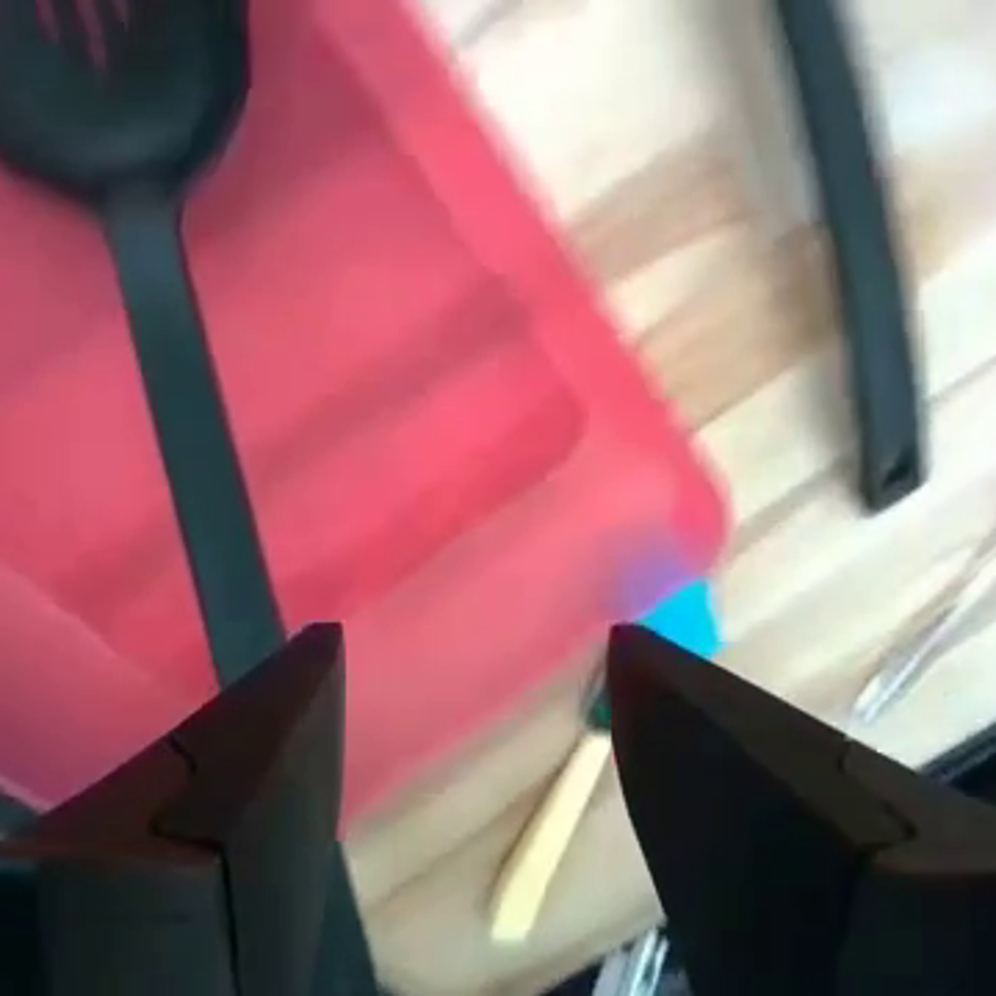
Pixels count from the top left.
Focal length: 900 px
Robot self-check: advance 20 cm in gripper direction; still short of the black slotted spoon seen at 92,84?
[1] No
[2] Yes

1

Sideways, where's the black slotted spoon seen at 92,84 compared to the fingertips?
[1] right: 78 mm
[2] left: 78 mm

2

